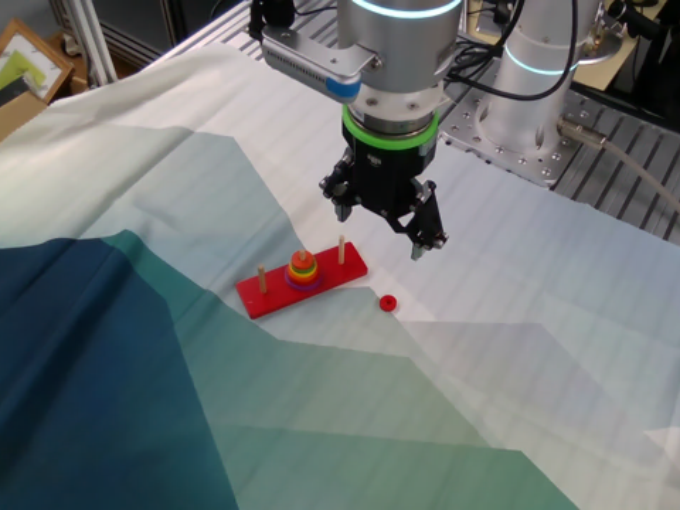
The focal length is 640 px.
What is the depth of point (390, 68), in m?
0.499
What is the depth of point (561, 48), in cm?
98.3
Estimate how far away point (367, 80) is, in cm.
51.4
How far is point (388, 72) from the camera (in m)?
0.502
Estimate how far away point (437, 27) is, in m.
0.478
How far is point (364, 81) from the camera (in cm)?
51.6
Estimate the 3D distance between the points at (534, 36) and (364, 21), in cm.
56.4
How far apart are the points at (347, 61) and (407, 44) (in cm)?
5.9
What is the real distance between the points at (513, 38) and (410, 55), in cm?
57.9
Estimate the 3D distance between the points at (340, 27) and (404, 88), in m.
0.068
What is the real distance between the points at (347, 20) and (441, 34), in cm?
7.2
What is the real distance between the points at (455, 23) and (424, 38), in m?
0.034
